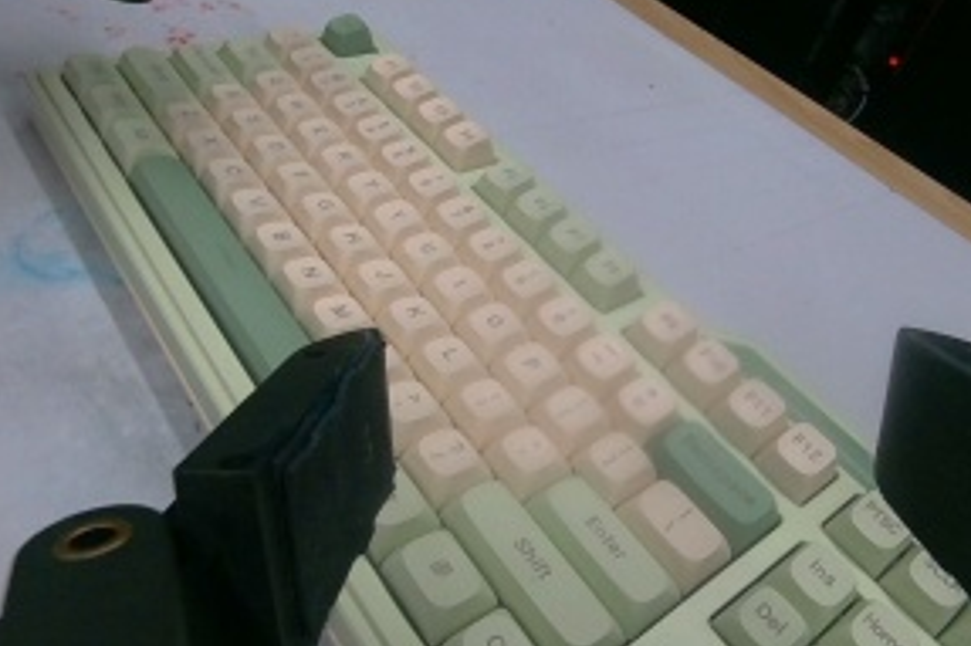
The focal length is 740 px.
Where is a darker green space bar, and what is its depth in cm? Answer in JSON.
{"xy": [258, 323], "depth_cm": 20.2}
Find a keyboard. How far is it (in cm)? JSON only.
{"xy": [644, 586], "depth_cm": 17.0}
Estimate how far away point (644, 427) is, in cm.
20.2
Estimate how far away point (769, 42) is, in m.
1.58
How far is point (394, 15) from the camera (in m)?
0.43
